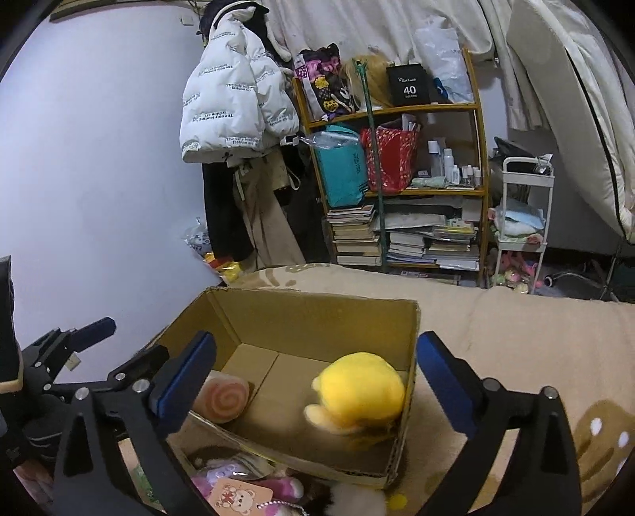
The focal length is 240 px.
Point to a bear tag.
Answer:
[242,496]

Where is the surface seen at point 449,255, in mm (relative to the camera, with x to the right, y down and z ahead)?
(563, -35, 934)

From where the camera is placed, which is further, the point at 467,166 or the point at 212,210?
the point at 212,210

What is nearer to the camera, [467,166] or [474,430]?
[474,430]

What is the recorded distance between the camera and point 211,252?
3.535ft

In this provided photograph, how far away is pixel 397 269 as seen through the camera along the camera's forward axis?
1.068 metres

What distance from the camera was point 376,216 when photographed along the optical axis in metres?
0.994

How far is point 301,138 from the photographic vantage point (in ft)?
2.840

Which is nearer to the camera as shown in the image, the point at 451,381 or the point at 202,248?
the point at 451,381

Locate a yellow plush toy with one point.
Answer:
(359, 391)

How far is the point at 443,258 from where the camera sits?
0.945m

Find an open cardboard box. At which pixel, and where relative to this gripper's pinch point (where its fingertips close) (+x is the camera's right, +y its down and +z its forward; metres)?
(318, 313), offset (0.000, 0.013, 0.112)

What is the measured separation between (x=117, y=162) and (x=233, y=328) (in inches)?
40.98

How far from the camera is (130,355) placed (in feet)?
2.871

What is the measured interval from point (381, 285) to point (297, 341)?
7.91 inches

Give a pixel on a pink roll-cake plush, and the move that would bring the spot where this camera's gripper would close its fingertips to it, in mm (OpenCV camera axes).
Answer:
(224, 399), offset (-96, 104, 84)

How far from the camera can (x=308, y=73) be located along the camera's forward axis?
2.350 feet

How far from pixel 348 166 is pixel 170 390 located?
3.007ft

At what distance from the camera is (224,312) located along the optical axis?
0.996 feet

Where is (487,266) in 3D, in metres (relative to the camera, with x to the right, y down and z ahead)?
(0.727, 0.012, 0.862)

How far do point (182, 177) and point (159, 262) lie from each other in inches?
16.92
